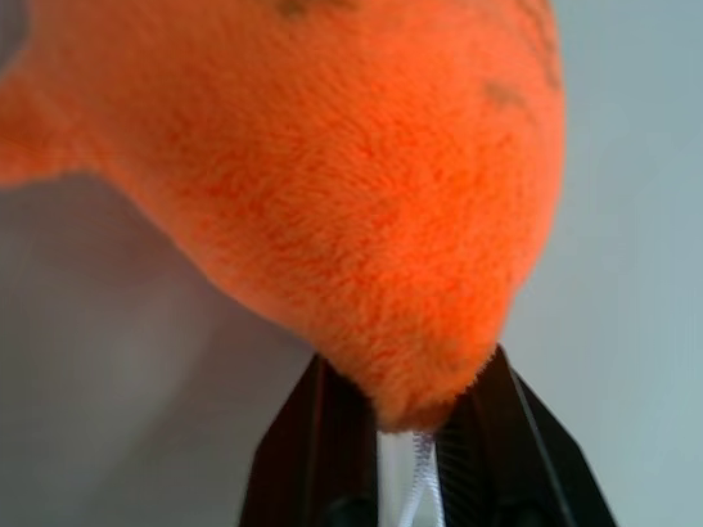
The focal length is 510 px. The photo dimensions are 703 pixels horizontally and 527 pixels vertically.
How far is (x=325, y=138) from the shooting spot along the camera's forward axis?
2.29 inches

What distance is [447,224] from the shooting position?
61 mm

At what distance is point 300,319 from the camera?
2.57 inches

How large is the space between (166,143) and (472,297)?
4.3 centimetres

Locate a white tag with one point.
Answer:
(413, 500)

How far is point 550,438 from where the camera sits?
0.062 m

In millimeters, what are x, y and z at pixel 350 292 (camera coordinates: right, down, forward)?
(0, 3, 61)

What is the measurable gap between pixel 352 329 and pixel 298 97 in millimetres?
28

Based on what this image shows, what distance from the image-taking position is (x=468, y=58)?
0.064 meters

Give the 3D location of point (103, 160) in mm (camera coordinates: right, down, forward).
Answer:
(-31, -13, 65)

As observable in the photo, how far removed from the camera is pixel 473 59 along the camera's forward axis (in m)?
0.064

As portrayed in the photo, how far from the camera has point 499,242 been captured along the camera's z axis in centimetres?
6.5

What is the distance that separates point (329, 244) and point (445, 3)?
35mm

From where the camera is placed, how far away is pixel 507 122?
0.066 m
